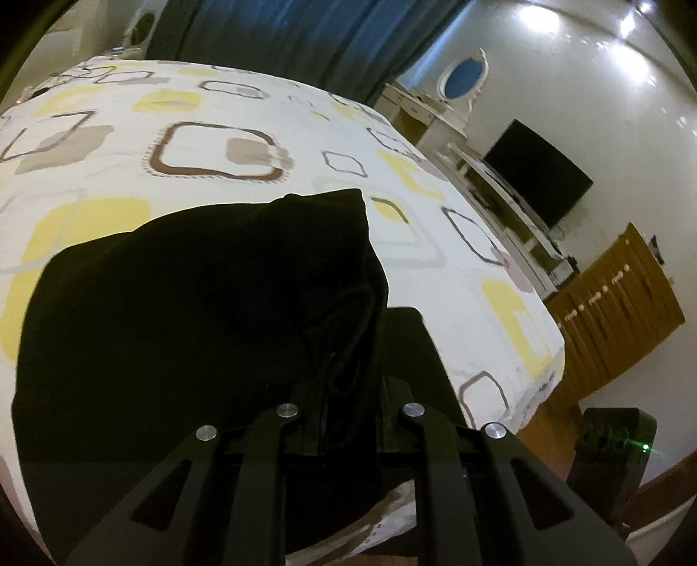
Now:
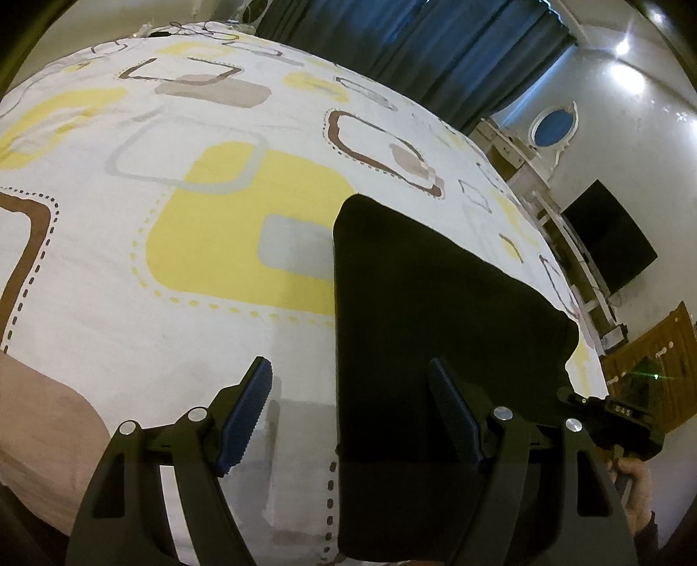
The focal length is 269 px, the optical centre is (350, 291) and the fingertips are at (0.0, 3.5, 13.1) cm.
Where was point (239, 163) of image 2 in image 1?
[56, 228]
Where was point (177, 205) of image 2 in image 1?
[13, 290]
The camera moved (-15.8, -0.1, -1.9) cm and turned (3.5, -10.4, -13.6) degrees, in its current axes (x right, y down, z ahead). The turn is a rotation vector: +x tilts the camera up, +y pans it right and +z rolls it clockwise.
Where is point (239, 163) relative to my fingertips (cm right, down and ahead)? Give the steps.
Match in image 1: (56, 228)
Lens distortion: too large to triangulate
Estimated depth ≈ 22.8 cm
Right of the camera ≈ -11.0 cm
Down from the camera ≈ -12.7 cm
Offset = (right, down, depth) − fingertips = (-11.0, -12.7, 22.8) − (0.0, 3.5, 13.1) = (-11.0, -16.2, 9.7) cm
Between the fingers? no
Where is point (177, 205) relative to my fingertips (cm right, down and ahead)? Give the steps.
Match in image 1: (13, 290)
Lens distortion: too large to triangulate
Estimated depth ≈ 16.5 cm
Right of the camera ≈ -13.0 cm
Down from the camera ≈ -6.5 cm
Offset = (right, down, depth) − fingertips = (-13.0, -6.5, 16.5) − (0.0, 3.5, 13.1) = (-13.0, -10.0, 3.4) cm
Between the fingers? no
